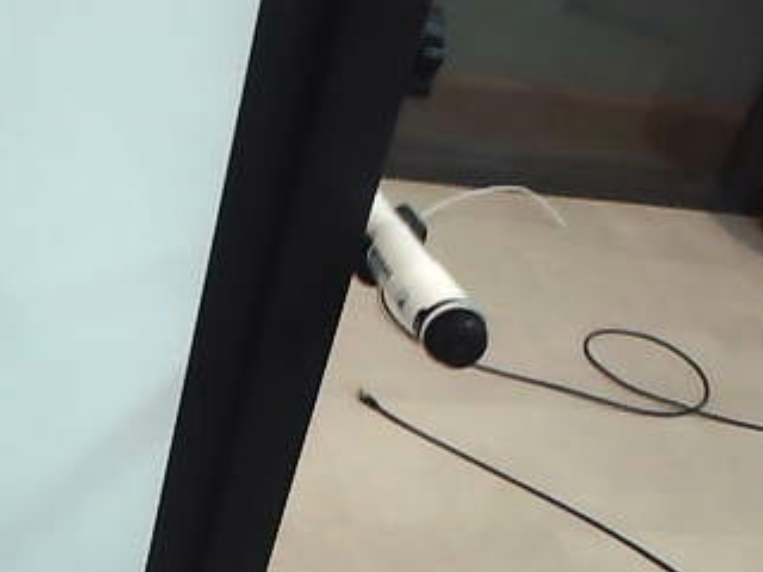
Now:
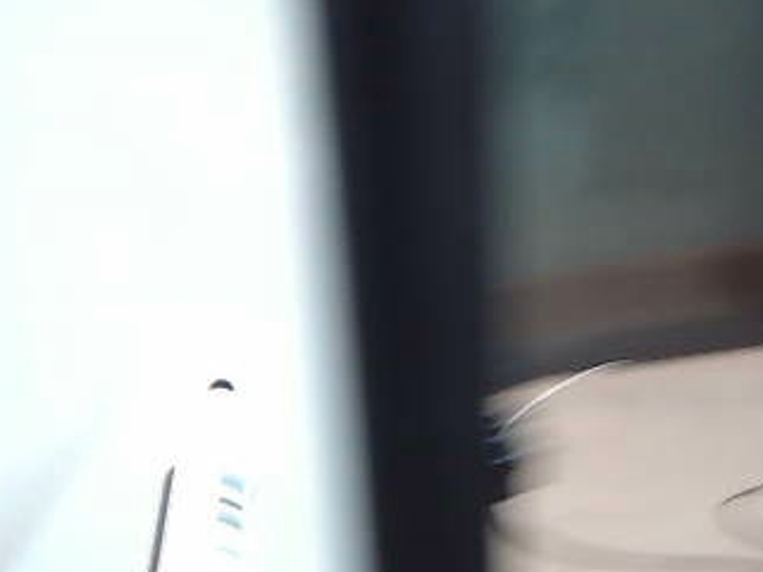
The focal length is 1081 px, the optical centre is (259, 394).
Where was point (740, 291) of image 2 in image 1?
[670, 147]
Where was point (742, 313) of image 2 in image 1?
[665, 168]
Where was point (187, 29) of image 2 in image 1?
out of view
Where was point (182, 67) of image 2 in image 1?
out of view
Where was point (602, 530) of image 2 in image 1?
hidden
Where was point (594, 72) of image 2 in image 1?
out of view
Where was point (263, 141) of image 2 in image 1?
out of view
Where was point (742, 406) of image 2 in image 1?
[634, 255]
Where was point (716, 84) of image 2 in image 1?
out of view
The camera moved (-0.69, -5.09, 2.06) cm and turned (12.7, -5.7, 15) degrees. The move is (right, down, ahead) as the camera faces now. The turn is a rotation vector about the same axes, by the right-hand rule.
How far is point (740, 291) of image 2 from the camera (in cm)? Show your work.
Match in image 1: (670, 147)
Lens distortion: small
Without the rotation = (670, 147) rotated by (-12.7, 5.7, -15) degrees = (731, 272)
Disparity in y = 272 - 291 = -19 px
Pixels from centre = 272 - 394 = -122 px
Depth = (focal length × move down - pixels from centre × move ahead) / disparity = (1081 × (-5.09) - (-122) × 2.06) / (-19) = (-5502.29 - (-251.32)) / (-19) = -5250.97 / (-19) = 276.4 cm
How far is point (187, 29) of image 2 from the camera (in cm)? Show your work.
Match in image 1: out of view, so can't triangulate
Estimated depth ≈ 20.8 cm
